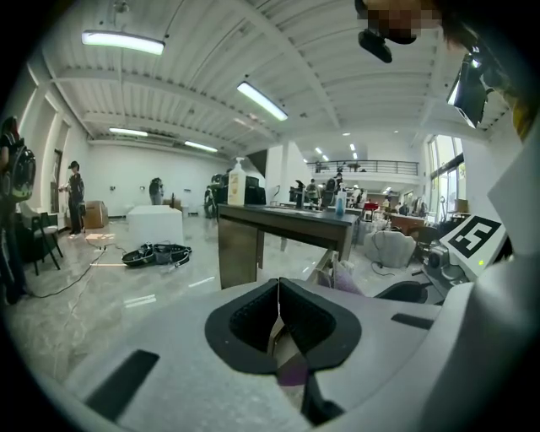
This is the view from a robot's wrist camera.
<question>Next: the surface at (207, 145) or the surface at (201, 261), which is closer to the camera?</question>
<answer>The surface at (201, 261).</answer>
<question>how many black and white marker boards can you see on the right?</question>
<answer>just one</answer>
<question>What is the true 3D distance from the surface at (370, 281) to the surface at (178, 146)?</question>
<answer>6.43 m.</answer>
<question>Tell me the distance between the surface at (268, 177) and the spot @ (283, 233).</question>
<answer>4.10 m.</answer>
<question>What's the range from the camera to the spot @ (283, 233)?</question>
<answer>0.53 m.</answer>
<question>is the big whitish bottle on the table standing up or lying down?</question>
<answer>it's standing upright on the table.</answer>
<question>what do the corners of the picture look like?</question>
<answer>dark and vignetted</answer>
